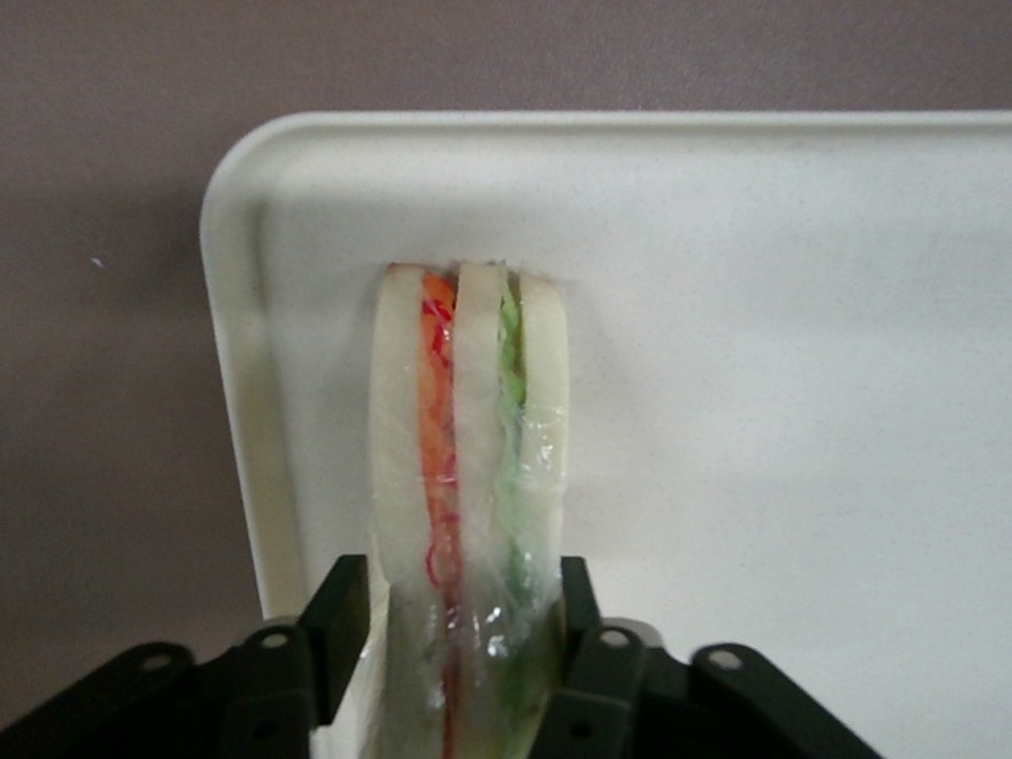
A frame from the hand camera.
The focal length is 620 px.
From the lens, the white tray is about 18.6 cm away.
